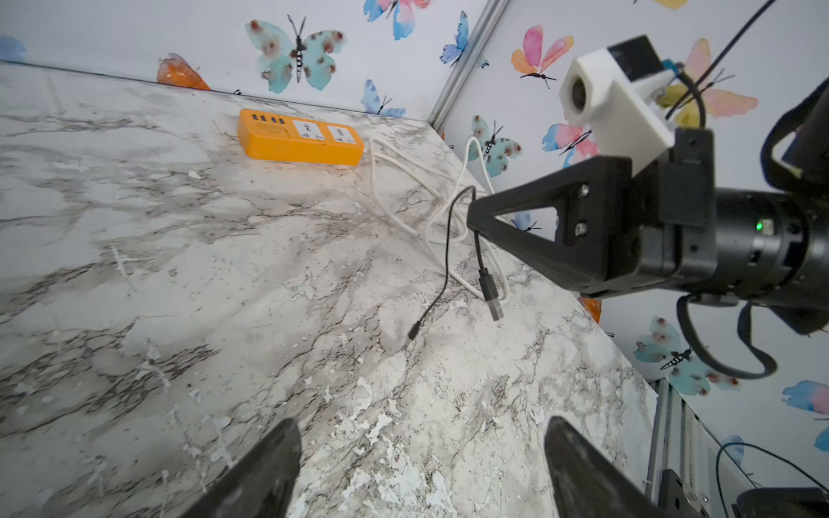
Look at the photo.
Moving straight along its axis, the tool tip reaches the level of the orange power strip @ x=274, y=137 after 12.5 inches.
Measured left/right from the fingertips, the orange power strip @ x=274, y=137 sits 6.9 inches to the left.
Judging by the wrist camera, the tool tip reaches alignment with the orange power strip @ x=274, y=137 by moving up.
